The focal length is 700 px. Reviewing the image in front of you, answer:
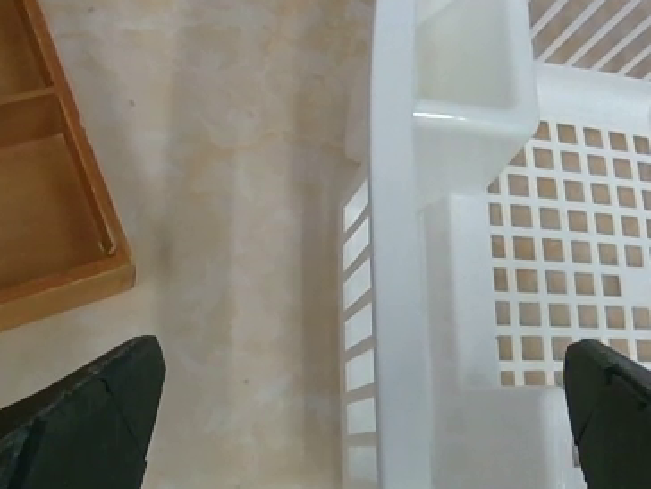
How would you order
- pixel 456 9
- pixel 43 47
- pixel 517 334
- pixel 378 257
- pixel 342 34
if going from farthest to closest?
1. pixel 342 34
2. pixel 517 334
3. pixel 456 9
4. pixel 43 47
5. pixel 378 257

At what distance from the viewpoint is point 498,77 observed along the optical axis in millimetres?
332

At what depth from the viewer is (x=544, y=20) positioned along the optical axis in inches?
15.24

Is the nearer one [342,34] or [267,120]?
[267,120]

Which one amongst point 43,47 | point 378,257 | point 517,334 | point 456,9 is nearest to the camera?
point 378,257

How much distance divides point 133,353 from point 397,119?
143 millimetres

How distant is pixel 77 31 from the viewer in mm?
381

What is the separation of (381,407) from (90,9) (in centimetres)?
28.4

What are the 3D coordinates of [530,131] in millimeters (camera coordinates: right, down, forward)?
(94, -52, 319)

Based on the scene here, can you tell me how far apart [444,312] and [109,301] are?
0.169 metres

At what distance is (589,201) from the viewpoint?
1.416ft

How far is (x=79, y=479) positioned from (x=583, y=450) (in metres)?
0.093

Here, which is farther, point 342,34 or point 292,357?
point 342,34

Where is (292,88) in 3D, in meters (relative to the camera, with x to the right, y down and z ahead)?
(-0.019, -0.089, 0.407)

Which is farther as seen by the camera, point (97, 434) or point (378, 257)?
point (378, 257)

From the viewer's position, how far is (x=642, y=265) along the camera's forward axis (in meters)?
0.430

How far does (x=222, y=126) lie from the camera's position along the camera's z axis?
1.275ft

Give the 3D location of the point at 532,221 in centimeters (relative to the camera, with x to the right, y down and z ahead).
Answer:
(12.5, -1.4, 41.7)

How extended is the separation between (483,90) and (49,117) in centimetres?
20.8

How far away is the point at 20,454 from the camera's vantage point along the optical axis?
0.093 meters

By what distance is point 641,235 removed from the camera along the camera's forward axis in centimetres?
43.6

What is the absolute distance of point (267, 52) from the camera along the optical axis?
0.409 meters

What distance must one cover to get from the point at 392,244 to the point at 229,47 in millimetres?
216
